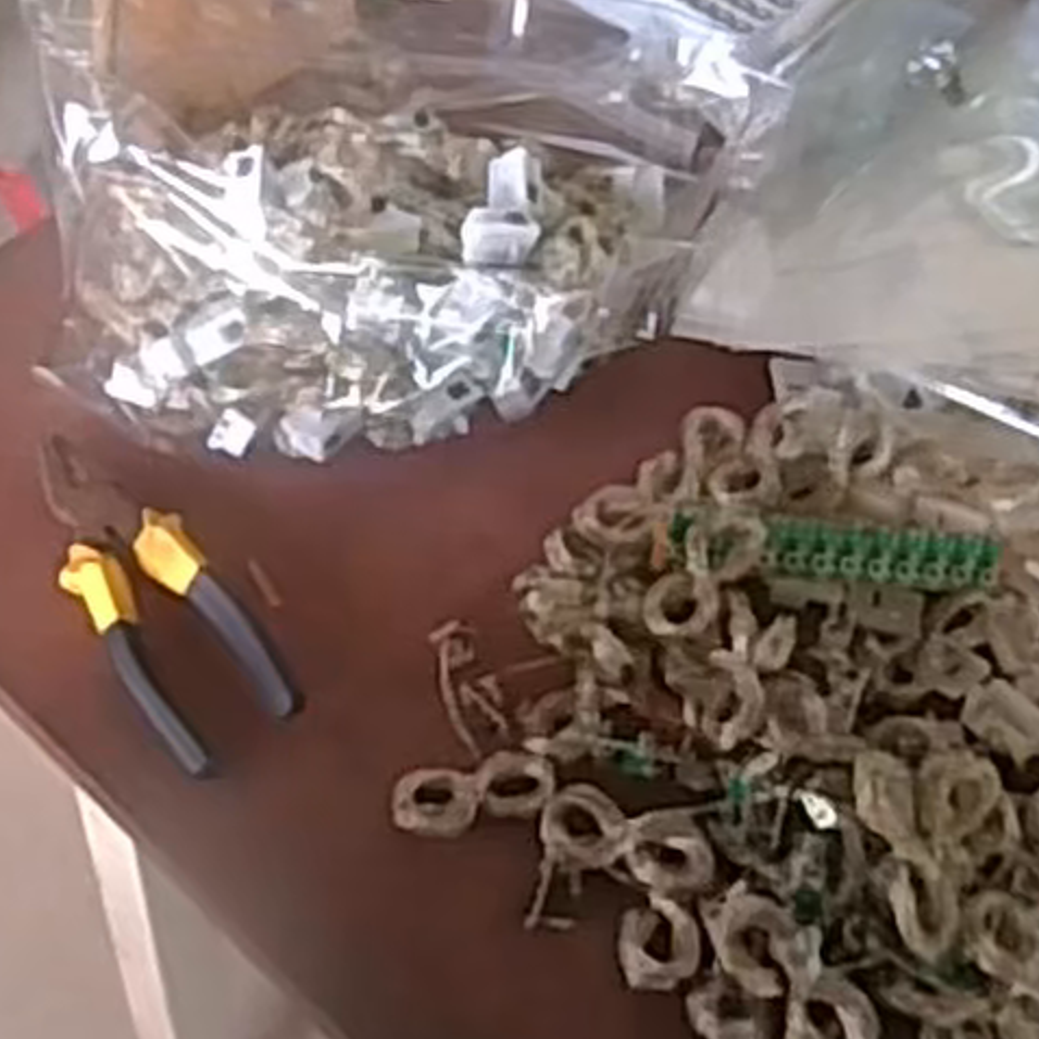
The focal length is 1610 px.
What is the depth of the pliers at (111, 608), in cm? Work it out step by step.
Edge pixels: (56, 436), (205, 776)
Real size across the view ≈ 13.0 cm
Size in the image = √((205 - 56)² + (776 - 436)²) = 371 px
Depth = focal length · real size / size in the image = 1610 · 13.0 / 371 = 56.4 cm
